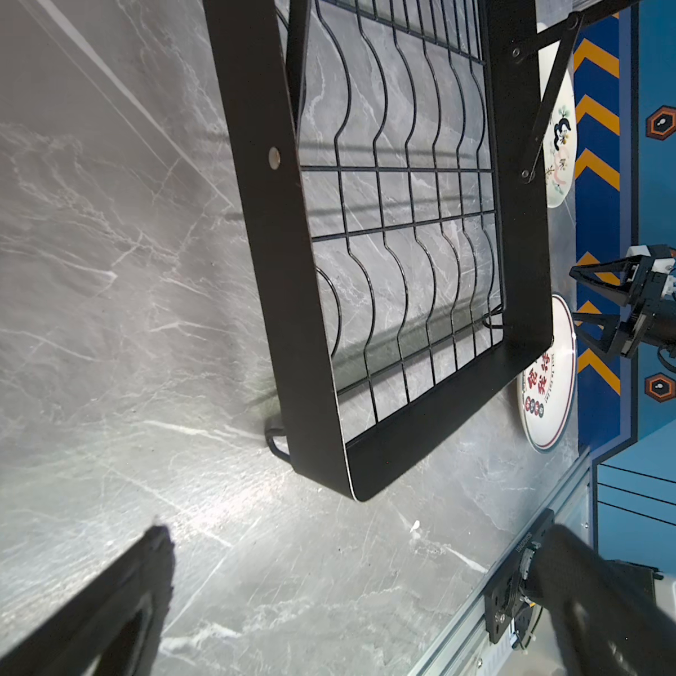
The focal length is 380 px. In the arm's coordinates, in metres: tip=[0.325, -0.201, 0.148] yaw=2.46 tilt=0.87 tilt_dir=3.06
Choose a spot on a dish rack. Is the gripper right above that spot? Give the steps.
Dish rack: at (386, 130)
Spot straight below the gripper: (167, 436)
Offset right in the image ≈ 0.154 m
Offset up in the image ≈ 0.191 m
Image right, in the arm's axes = (cos(yaw), sin(yaw)) = (cos(2.46), sin(2.46)) = (-0.777, 0.630)
Image up, in the arm's axes = (-sin(yaw), cos(yaw)) = (-0.630, -0.777)
Move = offset right × image right + offset up × image up = 0.154 × (-0.777, 0.630) + 0.191 × (-0.630, -0.777) = (-0.240, -0.051) m
New position = tip + move = (0.325, -0.201) + (-0.240, -0.051) = (0.085, -0.252) m
Distance to move = √((-0.240)² + (-0.051)²) = 0.245 m
Lined up (within 0.02 m)? 0.245 ≥ 0.02, so no
